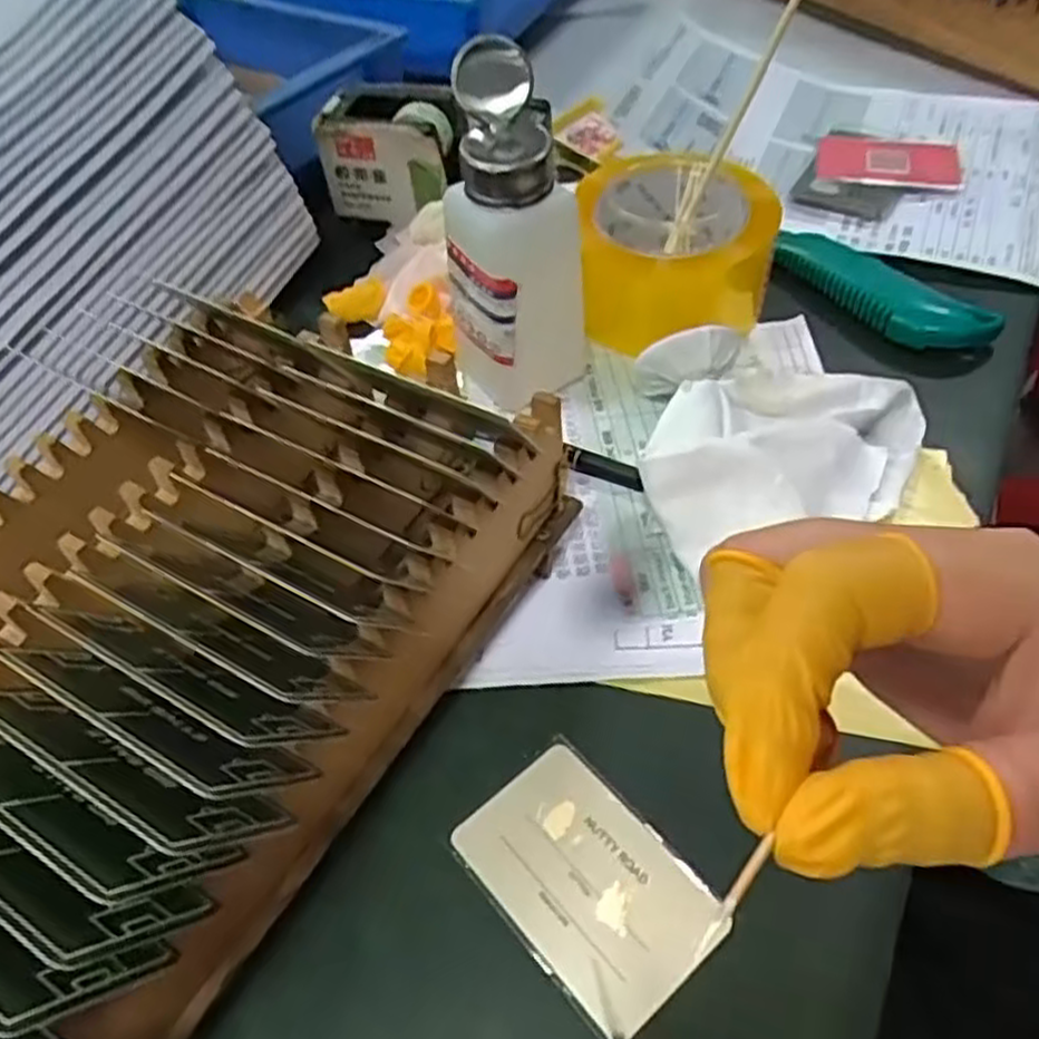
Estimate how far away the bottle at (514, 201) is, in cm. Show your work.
Edge pixels: (493, 35), (516, 414)
True size ≈ 17.6 cm
Apparent size = sqrt((516 - 493)^2 + (414 - 35)^2) = 380 px
Focal length ≈ 850 px
Depth = focal length * true size / apparent size = 850 * 17.6 / 380 = 39.4 cm
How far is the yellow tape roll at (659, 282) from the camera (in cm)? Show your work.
Edge pixels: (579, 225), (780, 225)
True size ≈ 11.0 cm
Apparent size = 780 - 579 = 201 px
Depth = focal length * true size / apparent size = 850 * 11.0 / 201 = 46.5 cm
